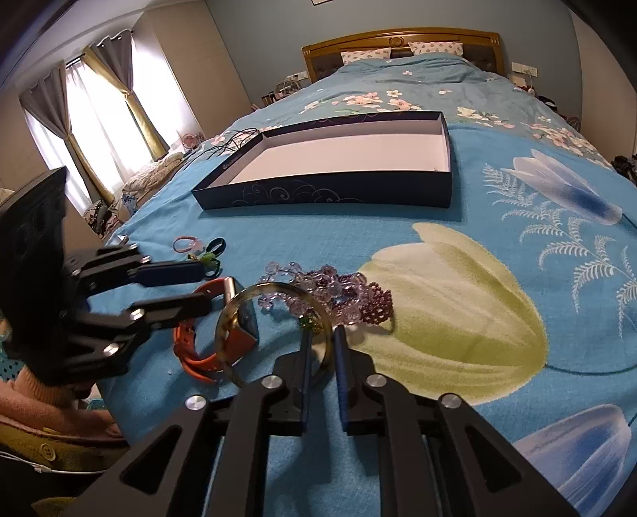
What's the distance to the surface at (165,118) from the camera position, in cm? It's about 182.3 centimetres away.
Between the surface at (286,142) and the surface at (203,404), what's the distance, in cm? It comes to 39.9 centimetres.
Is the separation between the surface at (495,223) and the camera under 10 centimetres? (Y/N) N
